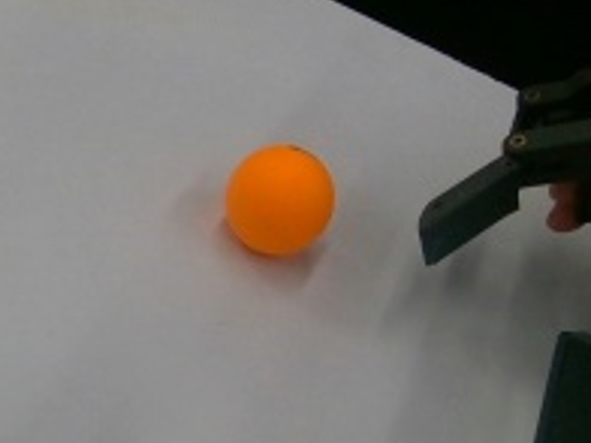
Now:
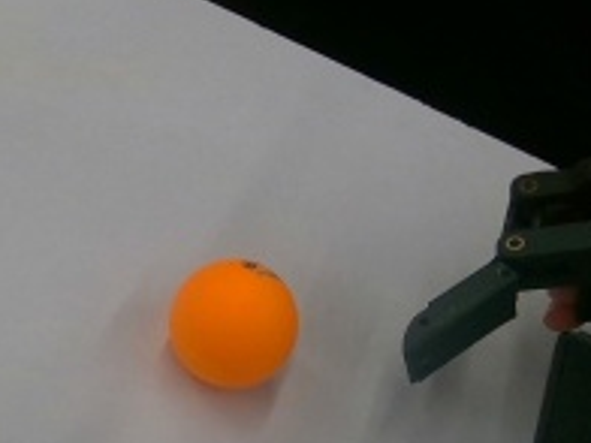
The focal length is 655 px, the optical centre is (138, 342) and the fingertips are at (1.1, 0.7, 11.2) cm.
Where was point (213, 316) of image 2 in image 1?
[262, 193]
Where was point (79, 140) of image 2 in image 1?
[148, 66]
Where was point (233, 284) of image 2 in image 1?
[280, 165]
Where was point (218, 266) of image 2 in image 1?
[268, 150]
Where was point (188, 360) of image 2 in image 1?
[240, 232]
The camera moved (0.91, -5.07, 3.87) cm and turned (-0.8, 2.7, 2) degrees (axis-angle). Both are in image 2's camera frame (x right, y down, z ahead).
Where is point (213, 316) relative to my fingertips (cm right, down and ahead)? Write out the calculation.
Match in image 1: (262, 193)
Lens distortion: small
With the camera's turn undone = (262, 193) rotated by (0.8, -2.7, -2) degrees = (225, 181)
Shift in y = 181 - 316 = -135 px
Pixels from centre = 181 - 342 = -161 px
Depth = (focal length × move down - pixels from centre × move ahead) / shift = (655 × (-5.07) - (-161) × 3.87) / (-135) = (-3320.85 - (-623.07)) / (-135) = -2697.78 / (-135) = 20.0 cm
Right of the camera = (x - centre x) × depth / focal length = (213 - 138) × 20.0 / 655 = 2.3 cm
Down from the camera = (y - centre y) × depth / focal length = (316 - 342) × 20.0 / 655 = -0.8 cm
From the fingertips = (right, down, depth) - fingertips = (2.3, -0.8, 20.0) - (1.1, 0.7, 11.2) = (1.2, -1.5, 8.8) cm
Between the fingers? no
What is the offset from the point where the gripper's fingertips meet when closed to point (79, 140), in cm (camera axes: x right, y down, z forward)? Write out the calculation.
Match in image 1: (148, 66)
Lens distortion: small
With the camera's turn undone = (148, 66) rotated by (0.8, -2.7, -2) degrees = (107, 55)
Shift in y = 55 - 140 = -85 px
Pixels from centre = 55 - 342 = -287 px
Depth = (focal length × move down - pixels from centre × move ahead) / shift = (655 × (-5.07) - (-287) × 3.87) / (-85) = (-3320.85 - (-1110.69)) / (-85) = -2210.16 / (-85) = 26.0 cm
Right of the camera = (x - centre x) × depth / focal length = (79 - 138) × 26.0 / 655 = -2.3 cm
Down from the camera = (y - centre y) × depth / focal length = (140 - 342) × 26.0 / 655 = -8.0 cm
From the fingertips = (right, down, depth) - fingertips = (-2.3, -8.0, 26.0) - (1.1, 0.7, 11.2) = (-3.4, -8.7, 14.8) cm
Between the fingers? no
